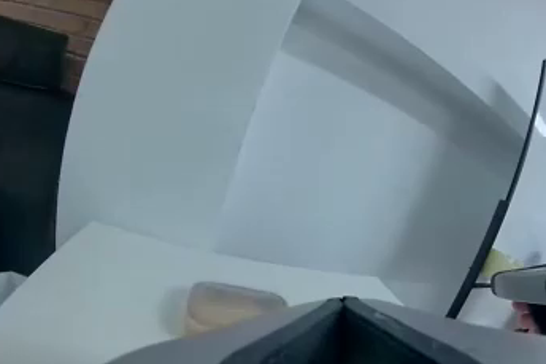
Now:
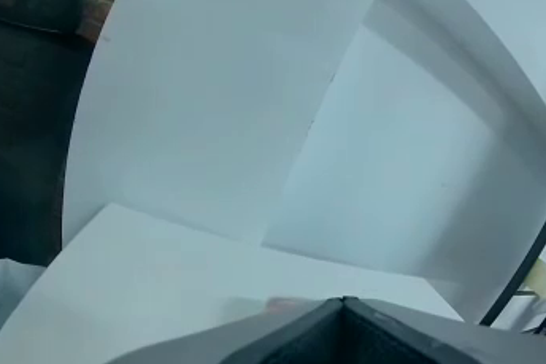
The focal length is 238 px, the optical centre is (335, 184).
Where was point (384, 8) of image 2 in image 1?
[306, 35]
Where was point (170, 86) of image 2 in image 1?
[129, 127]
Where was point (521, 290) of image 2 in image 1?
[479, 281]
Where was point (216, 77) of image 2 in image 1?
[162, 117]
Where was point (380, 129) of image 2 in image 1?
[319, 144]
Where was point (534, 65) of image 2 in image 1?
[462, 66]
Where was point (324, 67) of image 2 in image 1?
[246, 99]
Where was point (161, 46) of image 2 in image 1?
[120, 97]
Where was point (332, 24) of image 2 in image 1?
[249, 64]
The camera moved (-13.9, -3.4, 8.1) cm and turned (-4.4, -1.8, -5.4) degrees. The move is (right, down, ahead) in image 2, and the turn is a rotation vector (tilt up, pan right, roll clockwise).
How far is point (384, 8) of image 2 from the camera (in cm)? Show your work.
Match in image 1: (306, 35)
Lens distortion: too large to triangulate
Depth by eye: about 55.1 cm
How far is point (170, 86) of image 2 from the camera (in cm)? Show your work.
Match in image 1: (129, 127)
Lens distortion: too large to triangulate
Depth by eye: about 32.2 cm
